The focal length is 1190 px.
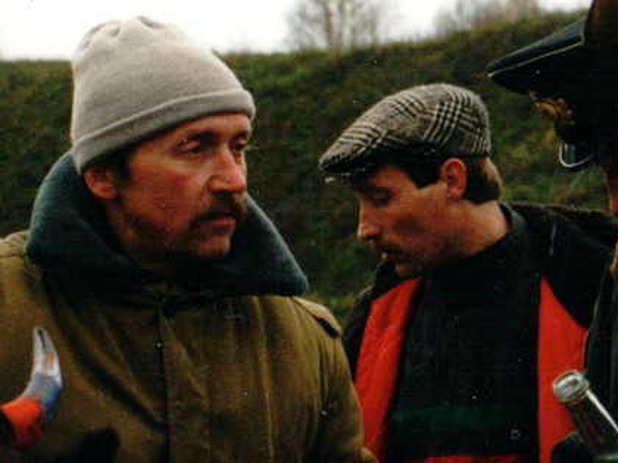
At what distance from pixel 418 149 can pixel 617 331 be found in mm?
1064

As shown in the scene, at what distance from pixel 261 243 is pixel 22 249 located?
22.6 inches

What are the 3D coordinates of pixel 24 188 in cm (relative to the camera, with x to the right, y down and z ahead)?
(-286, -43, 1178)

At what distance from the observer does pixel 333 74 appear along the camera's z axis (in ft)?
37.4

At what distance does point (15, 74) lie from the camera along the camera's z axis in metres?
13.0

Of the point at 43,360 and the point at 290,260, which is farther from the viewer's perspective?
the point at 290,260

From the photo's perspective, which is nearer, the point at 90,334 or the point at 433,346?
the point at 90,334

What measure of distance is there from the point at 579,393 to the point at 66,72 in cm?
1115

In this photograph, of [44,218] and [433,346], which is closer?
[44,218]

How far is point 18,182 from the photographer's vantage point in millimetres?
11785

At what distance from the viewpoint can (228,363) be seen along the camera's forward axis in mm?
2696

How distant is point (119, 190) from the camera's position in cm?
281

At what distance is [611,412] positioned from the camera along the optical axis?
2.71m

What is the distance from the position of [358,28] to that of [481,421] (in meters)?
8.34

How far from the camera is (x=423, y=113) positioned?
3.77m

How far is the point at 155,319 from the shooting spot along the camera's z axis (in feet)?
8.88

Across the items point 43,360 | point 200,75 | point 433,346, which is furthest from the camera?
point 433,346

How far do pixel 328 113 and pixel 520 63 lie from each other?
8.26 m

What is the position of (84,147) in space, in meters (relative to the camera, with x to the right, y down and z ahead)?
(-0.53, -0.20, 2.77)

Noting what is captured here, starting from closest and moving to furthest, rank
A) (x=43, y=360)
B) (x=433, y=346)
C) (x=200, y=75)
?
(x=43, y=360) → (x=200, y=75) → (x=433, y=346)

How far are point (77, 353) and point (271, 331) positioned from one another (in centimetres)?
48

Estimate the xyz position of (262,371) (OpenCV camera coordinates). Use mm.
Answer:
(-108, 319, 2740)

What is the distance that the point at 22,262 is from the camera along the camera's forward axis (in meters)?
2.76
